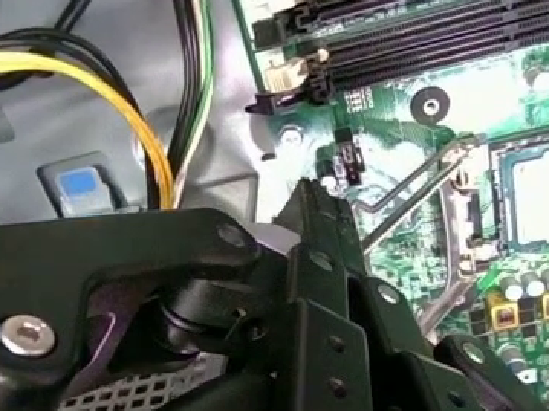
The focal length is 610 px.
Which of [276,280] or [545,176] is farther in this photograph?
[545,176]

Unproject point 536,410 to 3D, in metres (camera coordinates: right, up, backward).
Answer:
(0.048, -0.037, -0.107)

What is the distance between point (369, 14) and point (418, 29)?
0.014 meters

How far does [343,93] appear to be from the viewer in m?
0.188

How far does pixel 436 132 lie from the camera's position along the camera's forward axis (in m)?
0.192

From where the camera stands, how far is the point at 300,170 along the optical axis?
0.200m

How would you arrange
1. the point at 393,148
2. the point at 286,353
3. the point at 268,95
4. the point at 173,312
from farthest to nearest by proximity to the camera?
the point at 393,148 > the point at 268,95 > the point at 173,312 > the point at 286,353

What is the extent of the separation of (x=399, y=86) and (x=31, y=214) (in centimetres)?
13.7

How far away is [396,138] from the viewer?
194mm

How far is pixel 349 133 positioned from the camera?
0.191 m

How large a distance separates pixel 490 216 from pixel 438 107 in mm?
42

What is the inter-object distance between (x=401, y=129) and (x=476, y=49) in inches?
1.25

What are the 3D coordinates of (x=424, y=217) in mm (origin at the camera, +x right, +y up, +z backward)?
(51, -4, -206)

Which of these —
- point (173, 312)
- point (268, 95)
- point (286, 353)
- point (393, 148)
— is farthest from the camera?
point (393, 148)

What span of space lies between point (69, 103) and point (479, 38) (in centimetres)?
12.8

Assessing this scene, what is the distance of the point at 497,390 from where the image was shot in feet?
0.356

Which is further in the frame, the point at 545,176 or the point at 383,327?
the point at 545,176

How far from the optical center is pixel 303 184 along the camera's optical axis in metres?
0.160

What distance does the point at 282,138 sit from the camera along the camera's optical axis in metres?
0.192

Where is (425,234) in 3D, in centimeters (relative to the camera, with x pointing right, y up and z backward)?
(5.2, -1.0, -20.9)

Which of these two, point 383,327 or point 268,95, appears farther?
point 268,95

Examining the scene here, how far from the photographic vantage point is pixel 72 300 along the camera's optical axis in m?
0.079
